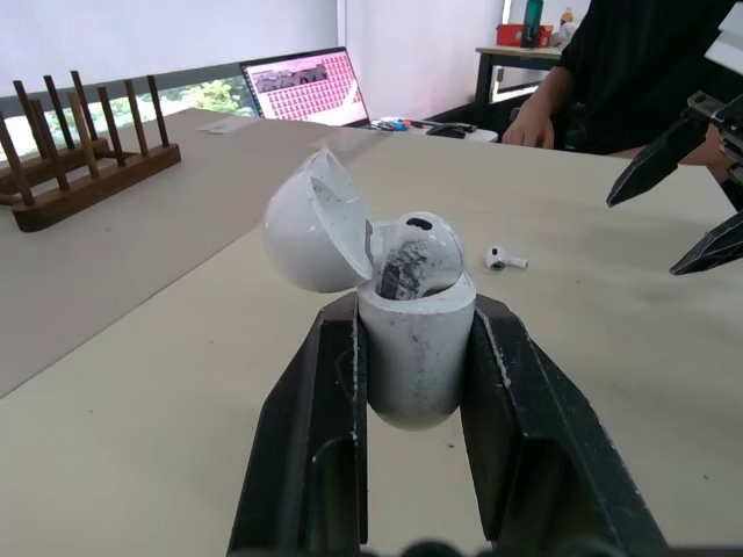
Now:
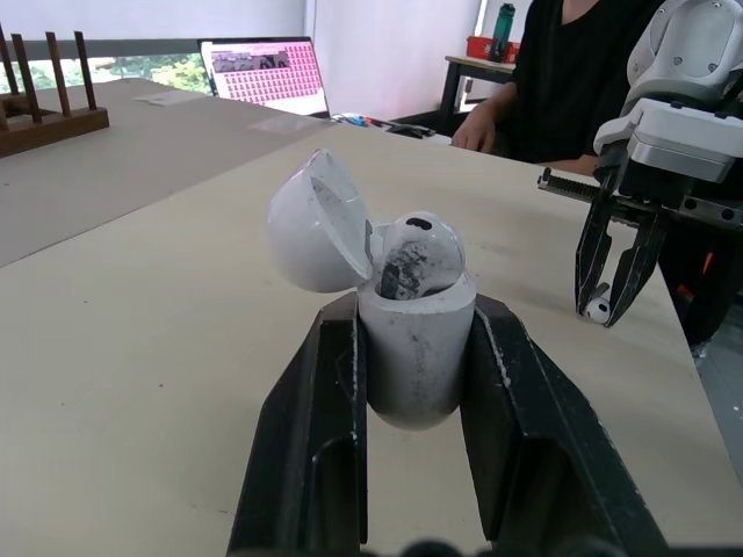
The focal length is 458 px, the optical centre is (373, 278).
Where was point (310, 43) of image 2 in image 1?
[345, 53]
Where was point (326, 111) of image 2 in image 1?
[366, 119]
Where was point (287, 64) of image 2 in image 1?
[325, 76]
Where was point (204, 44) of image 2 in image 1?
[247, 67]
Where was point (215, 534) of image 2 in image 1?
out of view
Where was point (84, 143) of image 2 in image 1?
[163, 180]
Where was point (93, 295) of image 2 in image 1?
[216, 332]
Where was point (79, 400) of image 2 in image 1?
[234, 439]
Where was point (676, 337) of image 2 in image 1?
out of view
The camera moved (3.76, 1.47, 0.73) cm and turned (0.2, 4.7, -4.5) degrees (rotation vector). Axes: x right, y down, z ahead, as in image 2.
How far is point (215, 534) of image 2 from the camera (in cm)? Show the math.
Match in image 1: out of view, so can't triangulate
Depth ≈ 14.2 cm
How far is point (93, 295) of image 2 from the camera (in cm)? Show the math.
Match in image 1: (216, 332)
Lens distortion: small
Without the rotation = (216, 332) rotated by (-0.2, -4.7, 4.5) degrees = (169, 321)
Disparity in x = 169 - 93 = 76 px
Pixels from centre = 169 - 373 = -204 px
Depth = (focal length · move right - pixels from centre · move ahead) / disparity = (458 · 3.76 - (-204) · 0.73) / 76 = (1722.08 - (-148.92)) / 76 = 1871 / 76 = 24.6 cm
